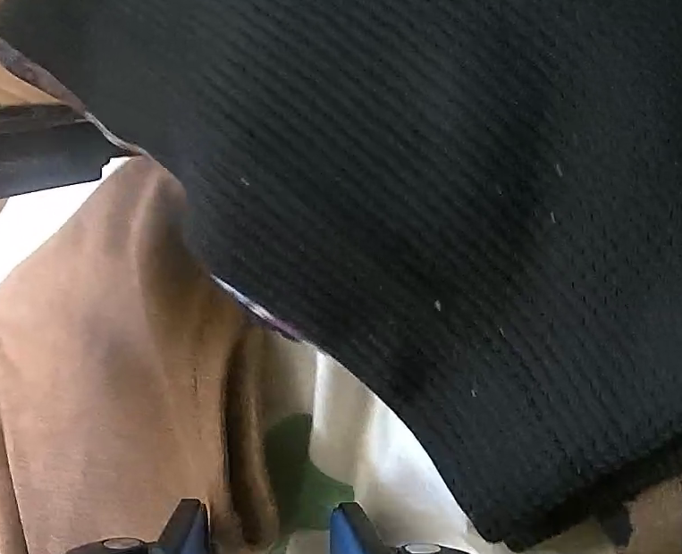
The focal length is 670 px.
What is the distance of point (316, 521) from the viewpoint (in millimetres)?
155

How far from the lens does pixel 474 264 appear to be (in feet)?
0.339

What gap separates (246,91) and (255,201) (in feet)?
0.063

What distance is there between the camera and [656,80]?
9.1cm

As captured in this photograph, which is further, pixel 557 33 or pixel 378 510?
pixel 378 510

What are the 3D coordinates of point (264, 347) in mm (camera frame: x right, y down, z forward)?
(-21, 19, 183)

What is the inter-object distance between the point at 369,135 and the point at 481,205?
21 mm

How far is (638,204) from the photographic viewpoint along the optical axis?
0.094 m

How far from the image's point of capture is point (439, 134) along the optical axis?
0.100 m

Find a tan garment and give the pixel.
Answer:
(68, 380)

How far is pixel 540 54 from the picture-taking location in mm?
96

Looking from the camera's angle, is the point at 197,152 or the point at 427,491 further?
the point at 427,491

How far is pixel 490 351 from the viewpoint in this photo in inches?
4.15

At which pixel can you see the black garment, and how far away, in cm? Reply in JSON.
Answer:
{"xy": [551, 112], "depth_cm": 9.7}

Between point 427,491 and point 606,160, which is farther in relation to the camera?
point 427,491

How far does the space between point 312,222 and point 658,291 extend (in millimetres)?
56

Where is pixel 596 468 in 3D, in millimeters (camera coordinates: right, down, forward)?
(43, 31, 102)

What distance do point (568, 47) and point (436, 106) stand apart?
0.023 metres

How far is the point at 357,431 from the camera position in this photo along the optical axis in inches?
6.28
